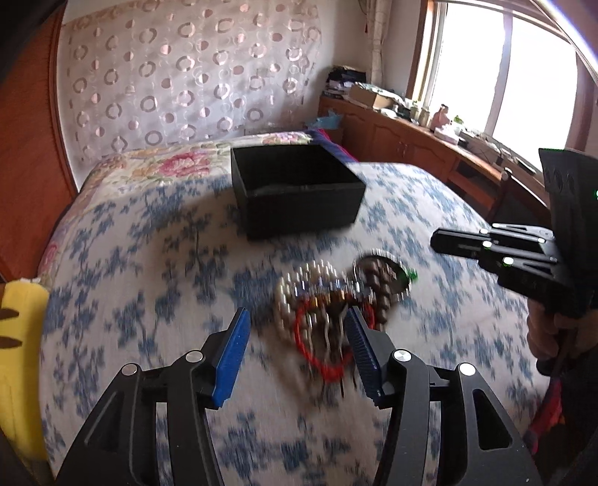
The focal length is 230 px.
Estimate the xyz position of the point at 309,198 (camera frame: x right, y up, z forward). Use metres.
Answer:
(0.010, 0.053, 0.214)

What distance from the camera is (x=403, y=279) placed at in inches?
8.12

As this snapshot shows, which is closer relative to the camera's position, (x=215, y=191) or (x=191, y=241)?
(x=191, y=241)

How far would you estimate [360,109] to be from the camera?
61.06 inches

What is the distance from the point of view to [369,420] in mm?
123

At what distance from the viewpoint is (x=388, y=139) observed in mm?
1430

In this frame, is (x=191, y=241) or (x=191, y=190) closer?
(x=191, y=241)

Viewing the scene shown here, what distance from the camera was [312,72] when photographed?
167.9cm

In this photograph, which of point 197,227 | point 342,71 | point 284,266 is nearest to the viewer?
point 284,266

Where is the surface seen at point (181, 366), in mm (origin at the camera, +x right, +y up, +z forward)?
(-41, -39, 66)

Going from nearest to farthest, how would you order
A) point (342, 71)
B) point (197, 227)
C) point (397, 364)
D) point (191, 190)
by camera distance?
1. point (397, 364)
2. point (197, 227)
3. point (191, 190)
4. point (342, 71)

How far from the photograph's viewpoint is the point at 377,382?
6.7cm

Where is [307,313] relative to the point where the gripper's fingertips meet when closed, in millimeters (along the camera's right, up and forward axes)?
(6, -8, 36)

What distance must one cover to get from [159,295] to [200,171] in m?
0.919

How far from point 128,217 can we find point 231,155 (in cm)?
16.1

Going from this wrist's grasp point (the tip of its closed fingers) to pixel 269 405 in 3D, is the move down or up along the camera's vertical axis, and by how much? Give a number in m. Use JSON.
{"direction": "down", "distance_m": 0.064}

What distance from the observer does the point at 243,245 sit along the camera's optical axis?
0.740ft

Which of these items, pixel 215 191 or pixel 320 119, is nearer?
pixel 215 191

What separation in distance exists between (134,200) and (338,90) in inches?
85.45

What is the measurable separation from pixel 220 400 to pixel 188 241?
0.191 metres

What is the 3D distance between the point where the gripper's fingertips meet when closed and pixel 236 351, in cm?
4.8

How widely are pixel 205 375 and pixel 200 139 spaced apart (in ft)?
7.080

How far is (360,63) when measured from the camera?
5.323ft

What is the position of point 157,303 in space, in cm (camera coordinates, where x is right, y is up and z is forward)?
(-12.1, -4.1, 16.7)

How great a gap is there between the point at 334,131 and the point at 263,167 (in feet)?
5.776

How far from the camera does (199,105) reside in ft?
4.996

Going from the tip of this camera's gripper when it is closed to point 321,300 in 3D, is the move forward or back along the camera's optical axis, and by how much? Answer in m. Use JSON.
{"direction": "forward", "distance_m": 0.040}
